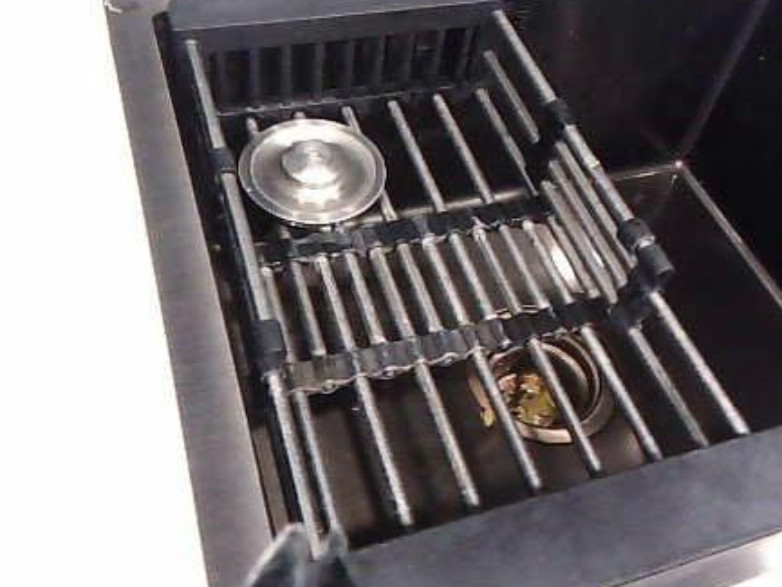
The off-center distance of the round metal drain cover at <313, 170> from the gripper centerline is 4 centimeters left.
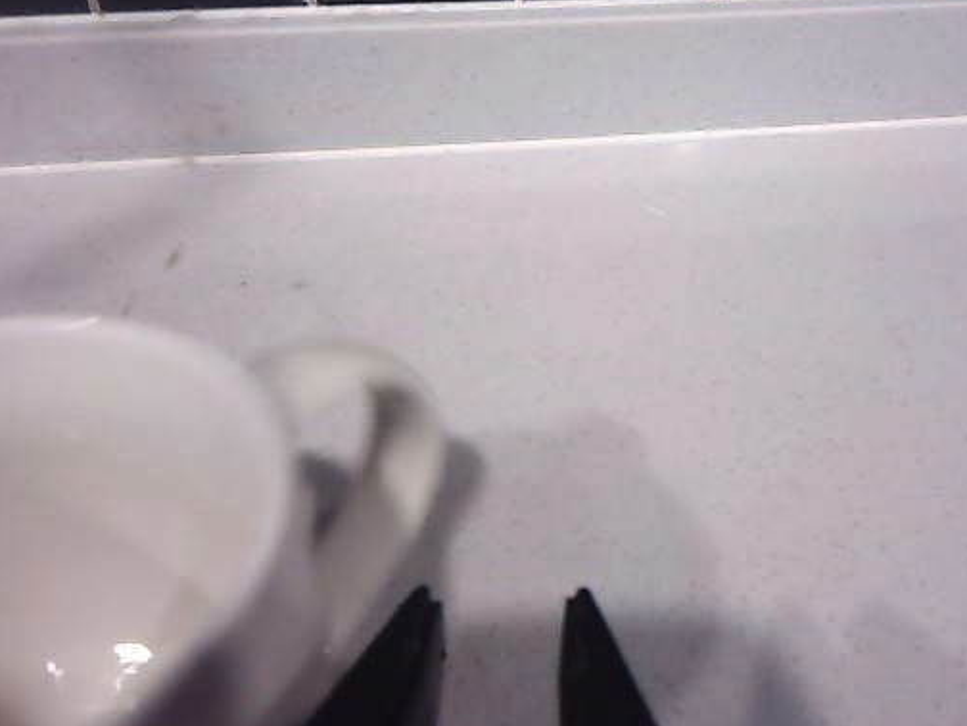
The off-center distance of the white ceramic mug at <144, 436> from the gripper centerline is 5 centimeters left.
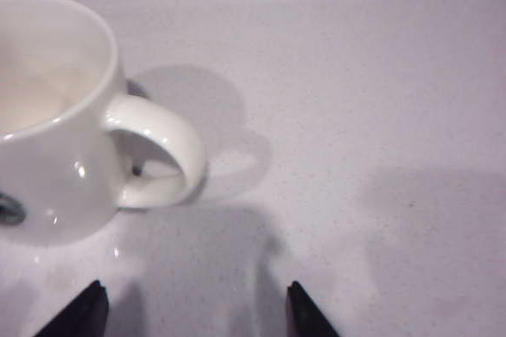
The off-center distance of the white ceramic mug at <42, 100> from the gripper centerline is 9 centimeters left.
